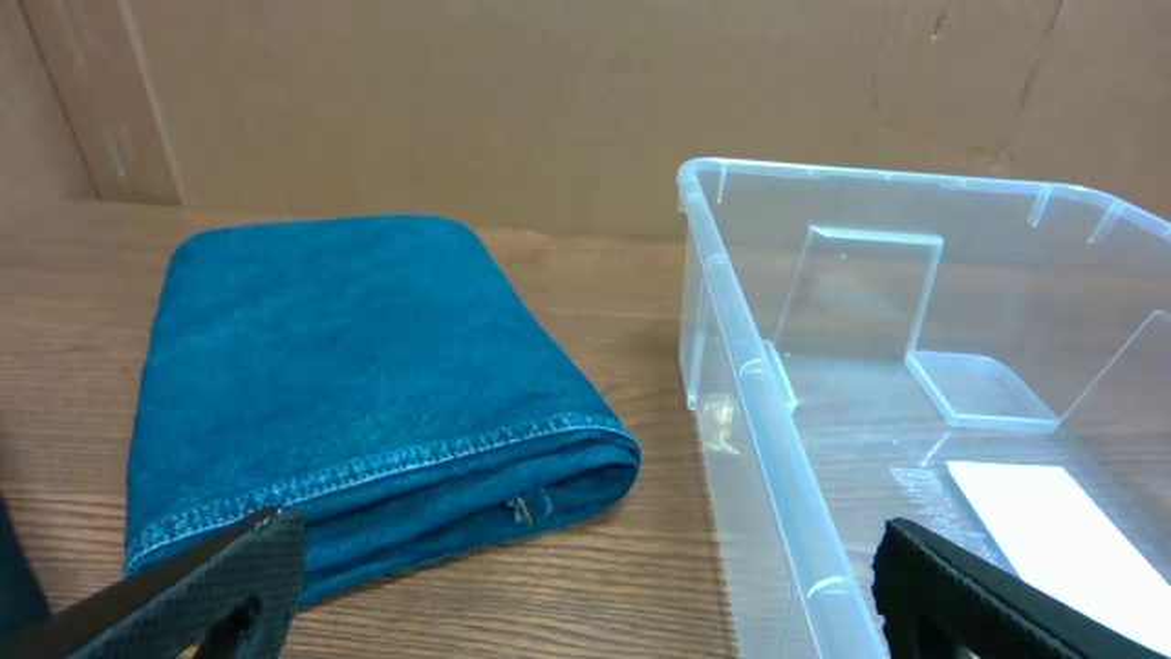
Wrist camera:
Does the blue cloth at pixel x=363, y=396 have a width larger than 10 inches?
no
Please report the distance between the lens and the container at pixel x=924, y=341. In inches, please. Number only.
17.0
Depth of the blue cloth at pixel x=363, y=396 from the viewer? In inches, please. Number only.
11.1
